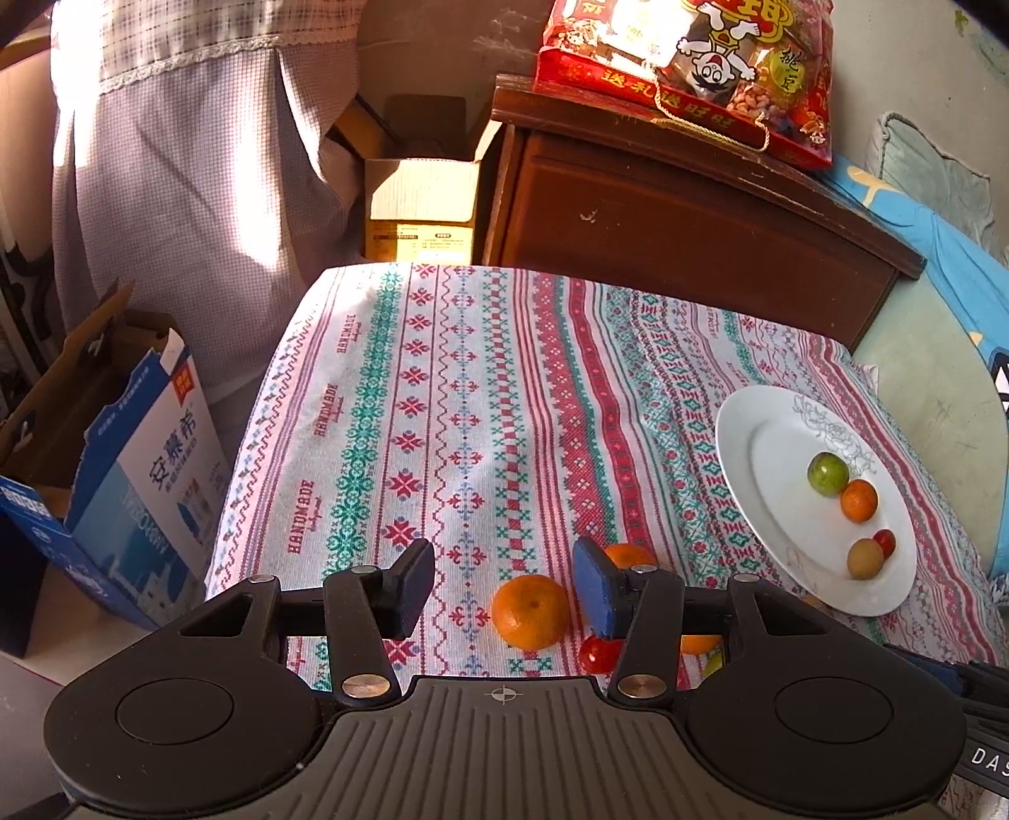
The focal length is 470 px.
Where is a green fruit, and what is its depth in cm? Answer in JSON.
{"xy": [828, 471], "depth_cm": 27.8}
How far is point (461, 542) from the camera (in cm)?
22.1
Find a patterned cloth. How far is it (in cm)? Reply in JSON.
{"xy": [492, 414], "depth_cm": 28.6}
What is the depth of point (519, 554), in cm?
22.7
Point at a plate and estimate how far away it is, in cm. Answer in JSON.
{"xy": [769, 431], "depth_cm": 32.2}
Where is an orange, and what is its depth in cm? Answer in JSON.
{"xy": [530, 613], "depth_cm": 18.1}
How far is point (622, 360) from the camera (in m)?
0.347
